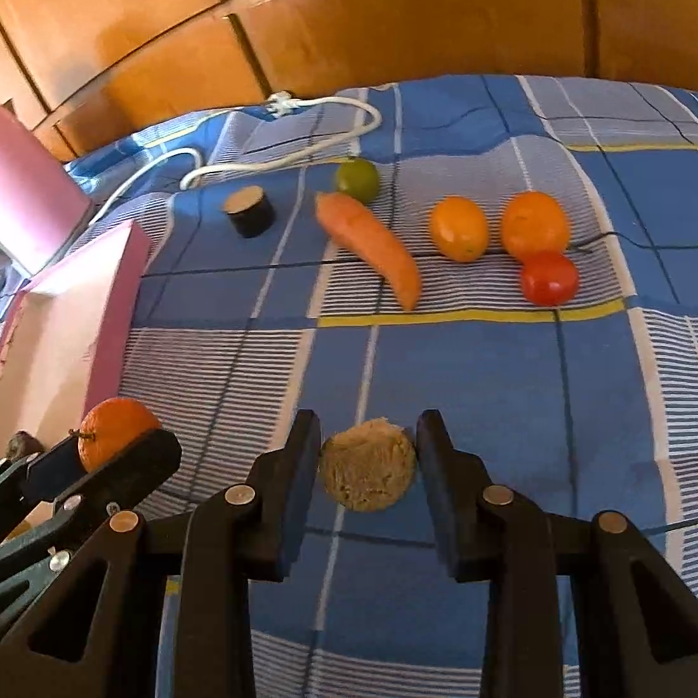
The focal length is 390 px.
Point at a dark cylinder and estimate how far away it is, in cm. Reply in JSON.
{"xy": [248, 212], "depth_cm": 26.3}
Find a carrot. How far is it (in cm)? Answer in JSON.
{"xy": [369, 248], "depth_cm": 21.6}
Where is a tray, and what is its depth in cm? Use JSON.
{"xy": [59, 342], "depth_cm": 26.8}
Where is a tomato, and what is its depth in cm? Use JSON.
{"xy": [549, 278], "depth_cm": 17.2}
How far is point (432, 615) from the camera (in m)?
0.110
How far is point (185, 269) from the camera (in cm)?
27.7
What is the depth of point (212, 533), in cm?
6.3
